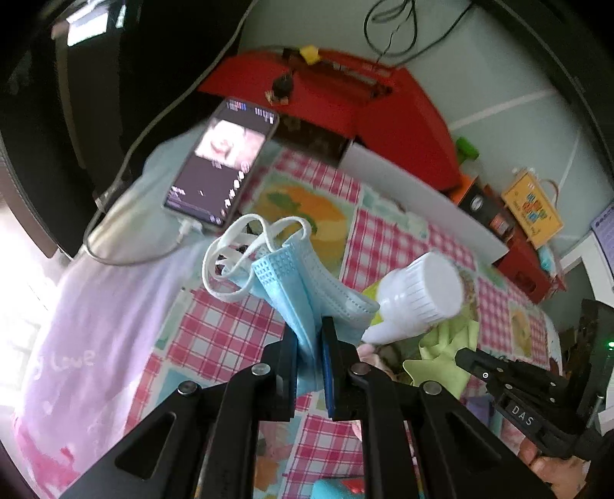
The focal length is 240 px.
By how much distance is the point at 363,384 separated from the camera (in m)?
0.067

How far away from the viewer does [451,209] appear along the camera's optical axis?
0.357 meters

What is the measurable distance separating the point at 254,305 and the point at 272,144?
239 millimetres

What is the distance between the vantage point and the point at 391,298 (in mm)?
165

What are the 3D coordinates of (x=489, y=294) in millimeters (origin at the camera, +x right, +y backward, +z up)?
(323, -321, -54)

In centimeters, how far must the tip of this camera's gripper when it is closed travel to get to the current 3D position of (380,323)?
7.5

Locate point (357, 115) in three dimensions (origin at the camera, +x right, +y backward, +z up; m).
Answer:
(0.081, -0.310, 0.232)

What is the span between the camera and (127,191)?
202 millimetres

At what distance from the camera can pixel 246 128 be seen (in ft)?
0.767

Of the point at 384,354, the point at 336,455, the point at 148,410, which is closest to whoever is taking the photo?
the point at 148,410

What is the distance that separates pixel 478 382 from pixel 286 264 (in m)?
0.321

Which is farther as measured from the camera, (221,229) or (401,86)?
(401,86)

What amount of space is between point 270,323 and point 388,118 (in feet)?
1.080

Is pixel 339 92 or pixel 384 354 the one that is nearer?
pixel 384 354

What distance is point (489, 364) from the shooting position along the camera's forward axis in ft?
0.462

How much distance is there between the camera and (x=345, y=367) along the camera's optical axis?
78mm

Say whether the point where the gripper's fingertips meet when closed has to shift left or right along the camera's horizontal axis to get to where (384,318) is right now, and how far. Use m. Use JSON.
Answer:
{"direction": "right", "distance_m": 0.060}

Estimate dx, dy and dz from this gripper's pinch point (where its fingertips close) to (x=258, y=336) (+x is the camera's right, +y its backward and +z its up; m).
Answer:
(-0.039, -0.056, -0.025)

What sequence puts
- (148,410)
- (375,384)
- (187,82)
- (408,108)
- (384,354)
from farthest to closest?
(187,82), (408,108), (384,354), (148,410), (375,384)

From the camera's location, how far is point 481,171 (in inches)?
20.72

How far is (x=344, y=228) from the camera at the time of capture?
273 mm

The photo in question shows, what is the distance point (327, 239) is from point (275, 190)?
0.085 m

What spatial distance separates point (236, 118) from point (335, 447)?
1.160 ft

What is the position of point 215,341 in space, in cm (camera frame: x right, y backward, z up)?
(-7.2, -17.2, -6.2)

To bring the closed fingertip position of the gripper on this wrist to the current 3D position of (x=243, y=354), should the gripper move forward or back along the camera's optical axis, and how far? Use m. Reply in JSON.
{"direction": "forward", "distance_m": 0.045}

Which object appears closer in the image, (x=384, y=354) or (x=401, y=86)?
(x=384, y=354)

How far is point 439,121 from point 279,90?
35.1cm
